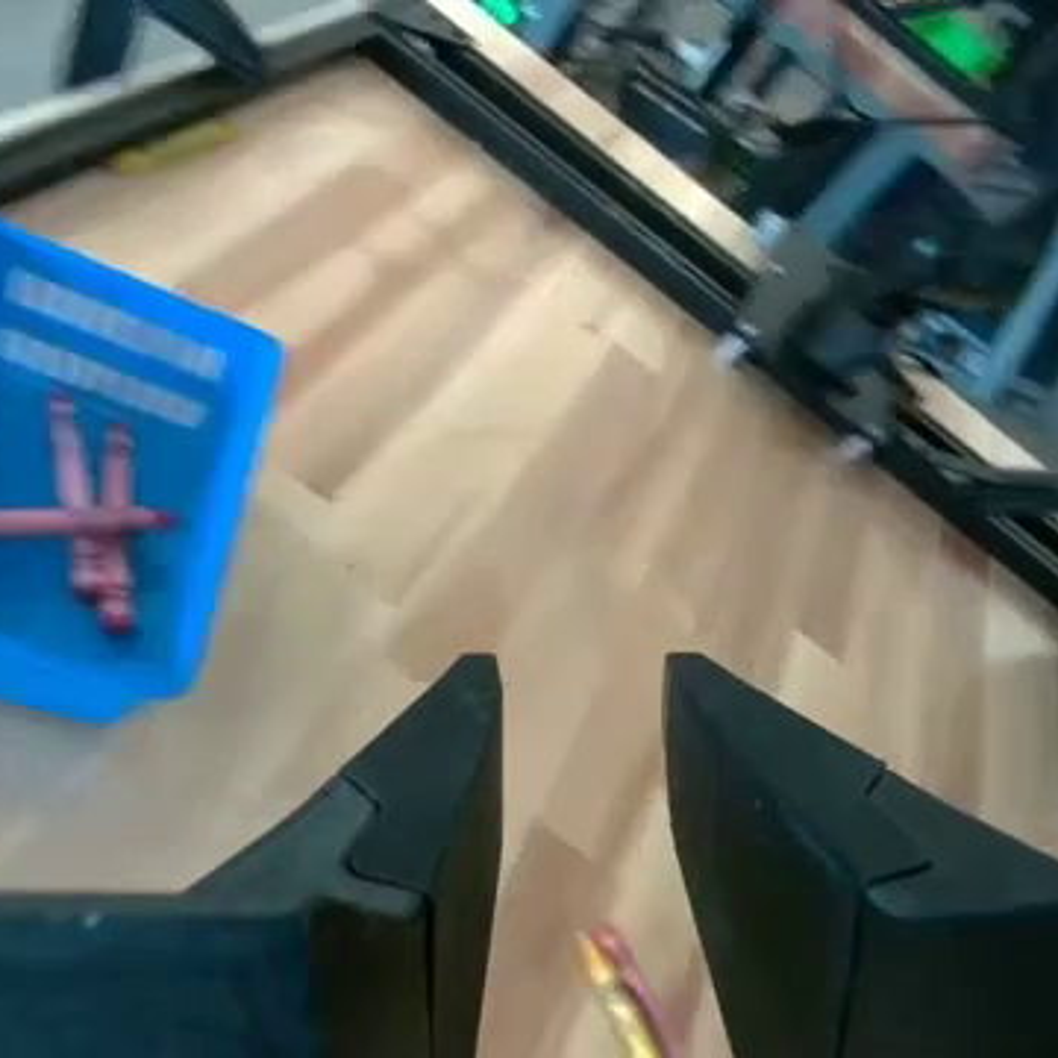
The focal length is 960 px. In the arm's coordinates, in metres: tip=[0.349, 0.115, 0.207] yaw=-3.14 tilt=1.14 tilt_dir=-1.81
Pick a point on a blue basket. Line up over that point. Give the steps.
Blue basket: pixel (1, 486)
Where the gripper would land: below the image
Offset right in the image ≈ -0.100 m
Offset up in the image ≈ 0.171 m
Image right, in the arm's axes = (cos(yaw), sin(yaw)) = (cos(-3.14), sin(-3.14)) = (-1.000, -0.002)
Image up, in the arm's axes = (-sin(yaw), cos(yaw)) = (0.002, -1.000)
Move = offset right × image right + offset up × image up = -0.100 × (-1.000, -0.002) + 0.171 × (0.002, -1.000) = (0.100, -0.171) m
New position = tip + move = (0.349, 0.115) + (0.100, -0.171) = (0.449, -0.056) m
Length of the move = √(0.100² + (-0.171)²) = 0.198 m
Lined up to begin with (within 0.02 m)? 0.198 ≥ 0.02, so no
